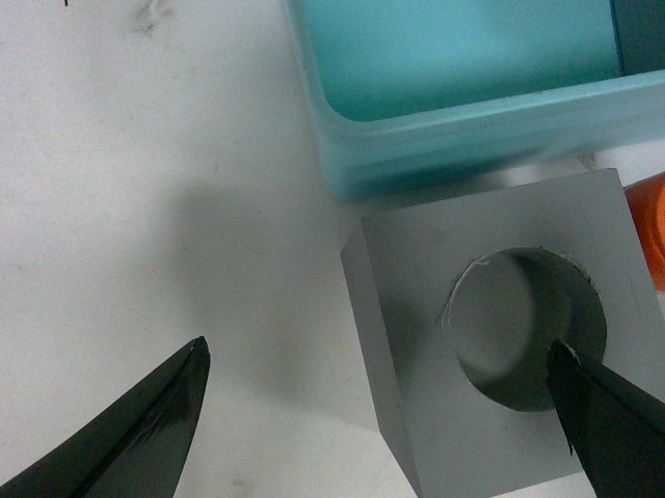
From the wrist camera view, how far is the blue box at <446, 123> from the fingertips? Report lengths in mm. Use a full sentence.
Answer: The blue box at <446, 123> is located 62 millimeters from the end effector's fingertips.
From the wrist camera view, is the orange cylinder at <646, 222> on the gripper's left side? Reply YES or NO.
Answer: NO
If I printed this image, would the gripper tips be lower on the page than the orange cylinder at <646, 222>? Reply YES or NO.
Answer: YES.
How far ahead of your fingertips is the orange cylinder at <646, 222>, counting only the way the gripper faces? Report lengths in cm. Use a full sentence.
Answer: In the pointing direction, the distance still to close between the jaws and the orange cylinder at <646, 222> is 4.7 centimeters.
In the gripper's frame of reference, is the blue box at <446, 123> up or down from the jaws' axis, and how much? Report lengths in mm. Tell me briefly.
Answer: You'd move 44 millimeters up.
